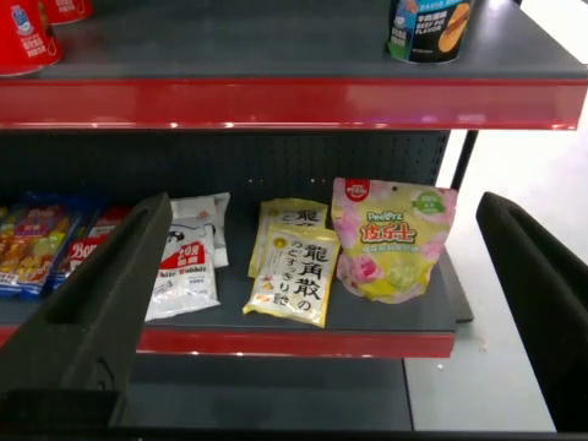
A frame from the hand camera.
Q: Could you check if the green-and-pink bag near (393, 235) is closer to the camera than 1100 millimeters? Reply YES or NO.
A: YES
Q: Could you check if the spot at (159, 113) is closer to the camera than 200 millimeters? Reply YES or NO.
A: NO
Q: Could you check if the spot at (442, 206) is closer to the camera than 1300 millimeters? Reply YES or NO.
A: YES
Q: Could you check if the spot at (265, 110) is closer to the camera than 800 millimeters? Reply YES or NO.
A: YES
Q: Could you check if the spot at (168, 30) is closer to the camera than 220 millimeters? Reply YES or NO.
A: NO
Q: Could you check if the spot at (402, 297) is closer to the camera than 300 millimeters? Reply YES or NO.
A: NO
